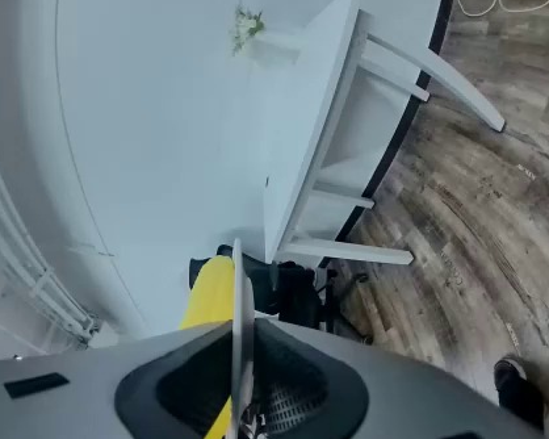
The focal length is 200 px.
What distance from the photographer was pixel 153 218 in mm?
1481

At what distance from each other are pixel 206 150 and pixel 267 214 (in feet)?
1.910

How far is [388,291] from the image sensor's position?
115.2 cm

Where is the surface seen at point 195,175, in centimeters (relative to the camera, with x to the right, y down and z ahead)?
(-53.9, -30.6, 127.3)

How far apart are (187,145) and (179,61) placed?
1.634ft

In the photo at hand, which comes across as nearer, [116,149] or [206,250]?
[116,149]

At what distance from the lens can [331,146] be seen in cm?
119.3

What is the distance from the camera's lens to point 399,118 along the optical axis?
109.4 cm

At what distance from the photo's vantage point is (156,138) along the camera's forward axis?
108.3 cm

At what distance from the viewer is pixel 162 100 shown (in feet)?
3.095

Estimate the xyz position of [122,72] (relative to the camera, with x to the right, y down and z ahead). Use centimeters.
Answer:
(-84.9, -87.0, 79.8)

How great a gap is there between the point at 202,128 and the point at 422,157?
4.298 feet

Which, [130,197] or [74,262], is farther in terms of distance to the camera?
[74,262]

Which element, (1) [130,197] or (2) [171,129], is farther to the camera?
(1) [130,197]

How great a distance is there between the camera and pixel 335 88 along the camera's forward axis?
0.451 meters

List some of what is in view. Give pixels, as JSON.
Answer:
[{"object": "plate", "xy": [237, 310]}]

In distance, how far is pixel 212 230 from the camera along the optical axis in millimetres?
1596

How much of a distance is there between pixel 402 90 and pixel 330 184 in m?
0.755
